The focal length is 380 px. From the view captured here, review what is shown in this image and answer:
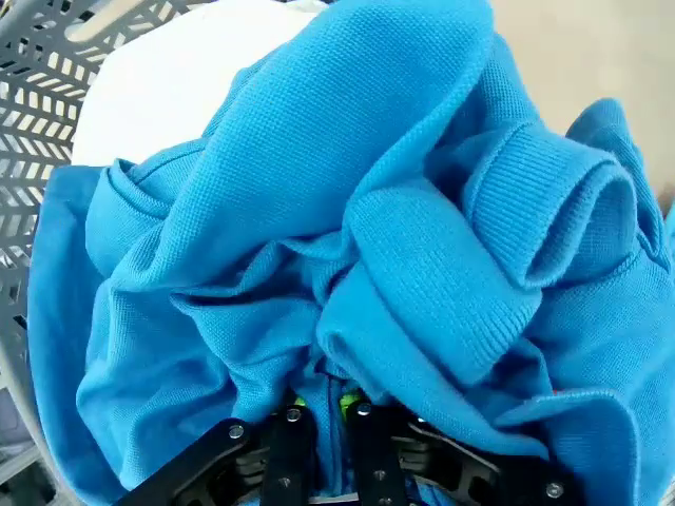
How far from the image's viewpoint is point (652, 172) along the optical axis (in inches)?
7.89

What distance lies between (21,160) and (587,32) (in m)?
0.376

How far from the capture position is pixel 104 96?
174 mm

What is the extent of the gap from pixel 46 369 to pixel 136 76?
0.156 meters

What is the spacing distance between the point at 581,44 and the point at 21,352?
14.88 inches

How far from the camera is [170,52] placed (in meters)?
0.168

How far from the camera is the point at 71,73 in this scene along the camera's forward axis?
0.167 metres

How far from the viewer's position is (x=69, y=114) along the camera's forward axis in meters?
0.192

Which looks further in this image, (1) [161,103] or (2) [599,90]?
(2) [599,90]

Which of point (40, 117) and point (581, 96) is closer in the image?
point (40, 117)

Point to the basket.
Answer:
[32, 64]

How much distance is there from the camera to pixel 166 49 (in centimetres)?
16.9

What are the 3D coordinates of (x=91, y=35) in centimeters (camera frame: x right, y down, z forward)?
(-13.5, -12.0, 15.1)

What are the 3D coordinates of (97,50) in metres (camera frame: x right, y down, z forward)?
(-0.138, -0.118, 0.164)

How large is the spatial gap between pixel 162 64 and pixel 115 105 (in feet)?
0.116

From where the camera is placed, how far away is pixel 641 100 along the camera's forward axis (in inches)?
7.71

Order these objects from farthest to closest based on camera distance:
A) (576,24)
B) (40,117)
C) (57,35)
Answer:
(576,24) → (40,117) → (57,35)

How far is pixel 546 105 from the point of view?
20.6 centimetres
